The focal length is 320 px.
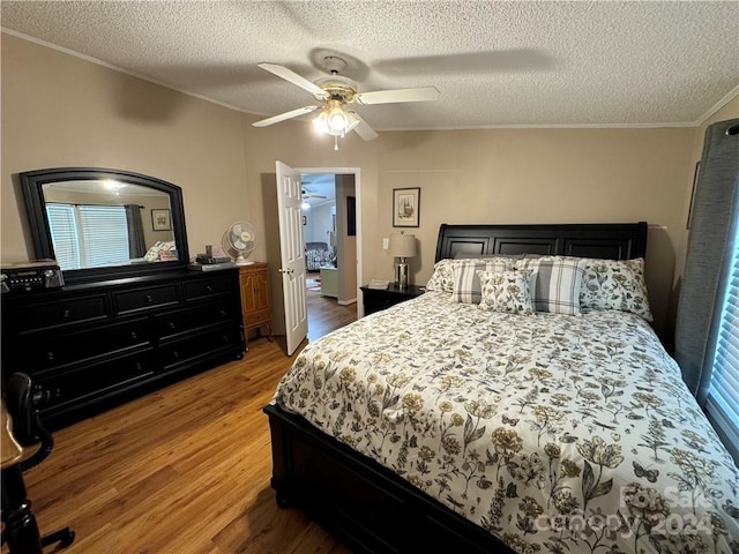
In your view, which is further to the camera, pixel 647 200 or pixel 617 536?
pixel 647 200

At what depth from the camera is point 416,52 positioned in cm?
186

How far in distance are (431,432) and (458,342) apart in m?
0.63

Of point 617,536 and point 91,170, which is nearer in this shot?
point 617,536

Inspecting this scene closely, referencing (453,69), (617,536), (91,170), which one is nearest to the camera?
(617,536)

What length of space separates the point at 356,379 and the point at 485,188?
2.60 meters

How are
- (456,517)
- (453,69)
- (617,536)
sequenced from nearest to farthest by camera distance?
(617,536) → (456,517) → (453,69)

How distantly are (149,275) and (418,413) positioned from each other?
8.80 ft

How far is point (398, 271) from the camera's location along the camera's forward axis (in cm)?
353

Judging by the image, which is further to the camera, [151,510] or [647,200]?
[647,200]

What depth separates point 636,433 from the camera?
0.93 m

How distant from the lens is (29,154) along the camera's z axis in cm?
214

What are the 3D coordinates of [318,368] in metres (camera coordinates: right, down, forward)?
(-0.24, 0.43, 1.49)

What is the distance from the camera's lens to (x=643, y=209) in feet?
9.04

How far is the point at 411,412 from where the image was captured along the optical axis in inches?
46.1

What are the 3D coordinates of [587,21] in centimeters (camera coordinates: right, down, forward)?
(101, -118, 147)

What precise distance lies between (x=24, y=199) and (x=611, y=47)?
12.0 ft

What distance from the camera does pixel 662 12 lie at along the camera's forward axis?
1364 mm

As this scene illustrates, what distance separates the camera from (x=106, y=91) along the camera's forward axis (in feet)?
8.03

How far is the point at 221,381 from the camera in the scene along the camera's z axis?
2.84 meters

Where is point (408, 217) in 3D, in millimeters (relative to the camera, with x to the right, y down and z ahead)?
(434, -667, 3572)

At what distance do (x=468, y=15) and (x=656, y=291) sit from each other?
277 centimetres

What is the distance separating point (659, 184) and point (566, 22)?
1991 millimetres
